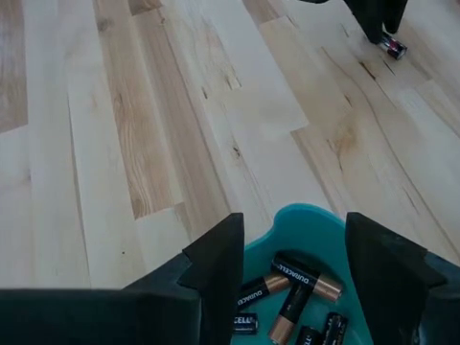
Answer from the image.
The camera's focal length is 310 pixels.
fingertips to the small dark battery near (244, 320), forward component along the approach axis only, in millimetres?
~67 millimetres
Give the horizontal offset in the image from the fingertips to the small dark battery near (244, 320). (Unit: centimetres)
left 2.4 centimetres
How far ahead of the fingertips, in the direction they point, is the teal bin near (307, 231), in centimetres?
~7.1 centimetres
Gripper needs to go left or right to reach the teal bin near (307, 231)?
right
